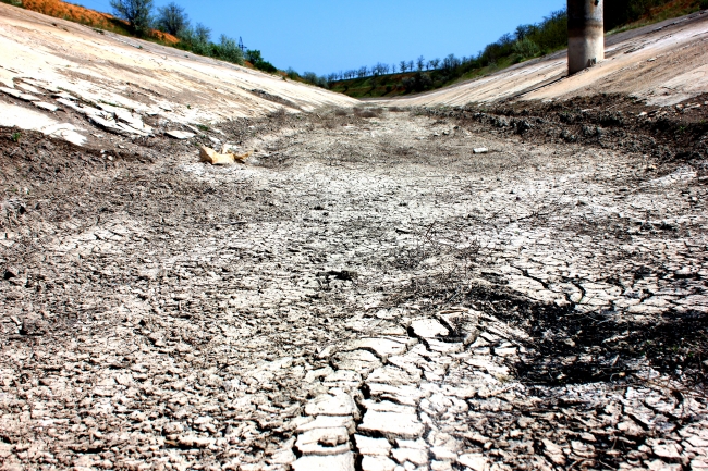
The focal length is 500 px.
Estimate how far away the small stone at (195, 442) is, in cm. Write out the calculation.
Edges: (176, 440), (214, 442)
Physical span ~ 15.1 cm
Span in pixels = sqrt((214 - 176)**2 + (442 - 440)**2) = 38 px
Depth = focal length * physical span / span in pixels = 500 * 15.1 / 38 = 198.7 cm
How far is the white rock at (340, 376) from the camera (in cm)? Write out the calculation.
Edges: (324, 378), (361, 377)
Physical span ~ 17.1 cm
Span in pixels = sqrt((361 - 324)**2 + (378 - 377)**2) = 37 px
Depth = focal length * physical span / span in pixels = 500 * 17.1 / 37 = 231.1 cm
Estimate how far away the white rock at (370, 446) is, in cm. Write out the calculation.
Edges: (355, 443), (391, 449)
Physical span ~ 13.8 cm
Span in pixels = sqrt((391 - 355)**2 + (449 - 443)**2) = 36 px
Depth = focal length * physical span / span in pixels = 500 * 13.8 / 36 = 191.7 cm
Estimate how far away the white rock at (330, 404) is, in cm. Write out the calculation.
Edges: (304, 406), (355, 406)
Physical span ~ 21.9 cm
Span in pixels = 355 - 304 = 51 px
Depth = focal length * physical span / span in pixels = 500 * 21.9 / 51 = 214.7 cm
